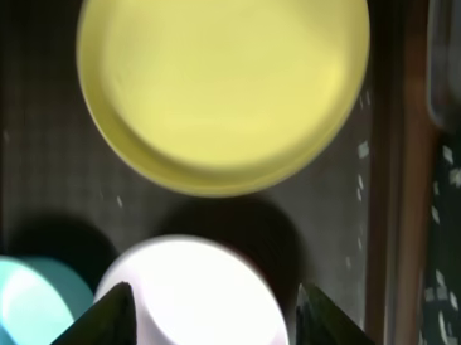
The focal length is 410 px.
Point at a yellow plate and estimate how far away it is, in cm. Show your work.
Pixel: (223, 32)
Edges: (78, 69), (364, 69)
Apparent span = 364 − 78 = 286 px
Actual span ≈ 18.5 cm
Depth = focal length × actual span ÷ apparent span = 410 × 18.5 ÷ 286 = 26.5 cm
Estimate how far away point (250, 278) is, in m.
0.23
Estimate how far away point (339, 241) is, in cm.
25.2
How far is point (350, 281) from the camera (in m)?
0.25
